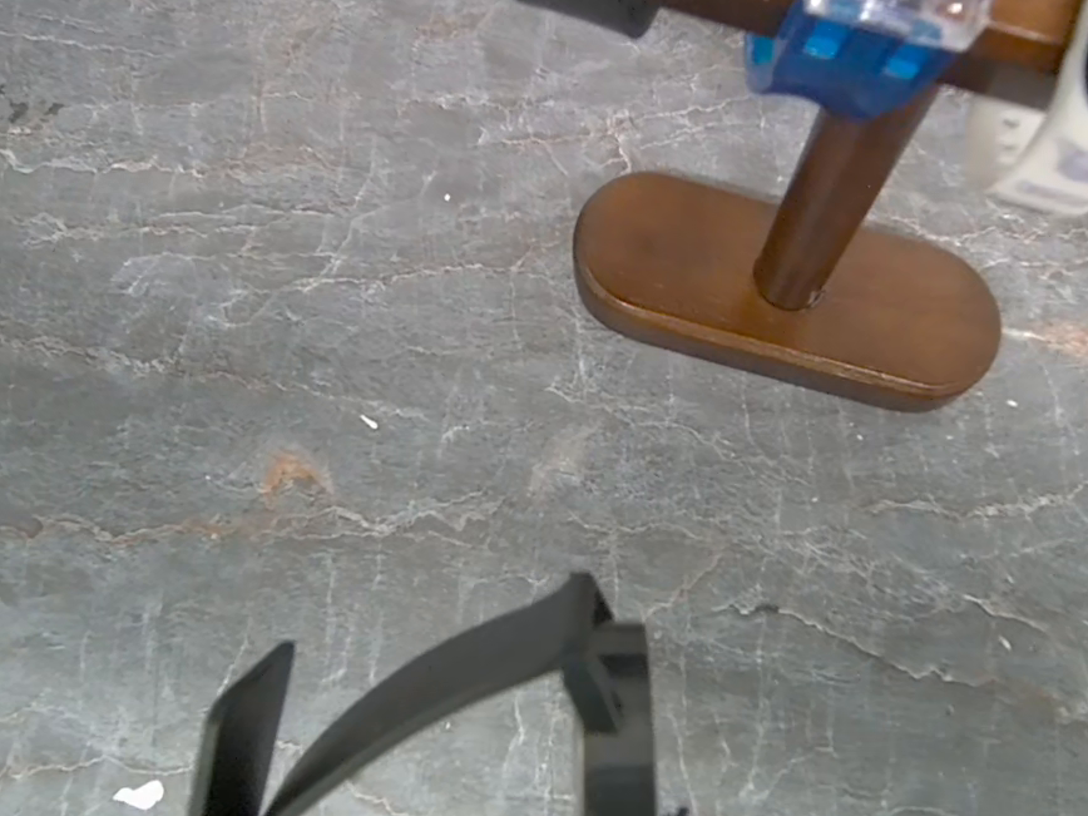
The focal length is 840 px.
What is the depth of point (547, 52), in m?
0.285
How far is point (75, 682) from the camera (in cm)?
22.0
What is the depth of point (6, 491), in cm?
23.4
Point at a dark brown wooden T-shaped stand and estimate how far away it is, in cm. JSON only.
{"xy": [810, 300], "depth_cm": 23.8}
